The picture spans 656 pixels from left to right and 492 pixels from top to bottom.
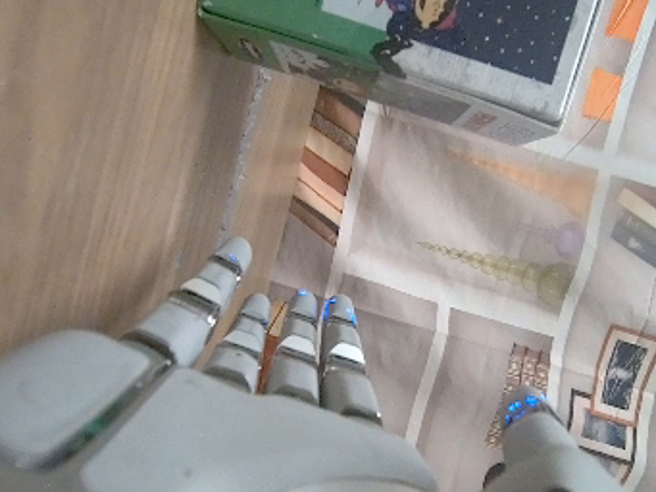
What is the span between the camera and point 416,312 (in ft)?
1.761

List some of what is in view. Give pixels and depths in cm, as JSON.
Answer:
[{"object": "box", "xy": [401, 8], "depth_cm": 17.5}]

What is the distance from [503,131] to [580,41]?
44 mm

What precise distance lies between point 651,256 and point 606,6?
0.954 ft

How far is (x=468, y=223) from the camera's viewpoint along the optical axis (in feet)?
1.793

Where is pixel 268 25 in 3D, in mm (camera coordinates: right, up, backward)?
(-22, 79, -179)

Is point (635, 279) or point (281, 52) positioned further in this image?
point (635, 279)

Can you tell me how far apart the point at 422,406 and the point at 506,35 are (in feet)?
1.480

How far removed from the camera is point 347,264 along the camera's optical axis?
540mm

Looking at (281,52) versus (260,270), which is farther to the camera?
(260,270)

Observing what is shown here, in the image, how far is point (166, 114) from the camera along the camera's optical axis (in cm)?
17.5

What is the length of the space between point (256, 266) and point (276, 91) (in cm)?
15.6

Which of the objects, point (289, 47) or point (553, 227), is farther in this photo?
point (553, 227)

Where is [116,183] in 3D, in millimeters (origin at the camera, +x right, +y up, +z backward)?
(-70, 19, -151)

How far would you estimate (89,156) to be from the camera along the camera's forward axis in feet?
0.438

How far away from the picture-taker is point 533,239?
0.539 m

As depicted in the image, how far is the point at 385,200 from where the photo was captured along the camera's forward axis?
55.0cm

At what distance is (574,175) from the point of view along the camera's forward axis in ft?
1.763
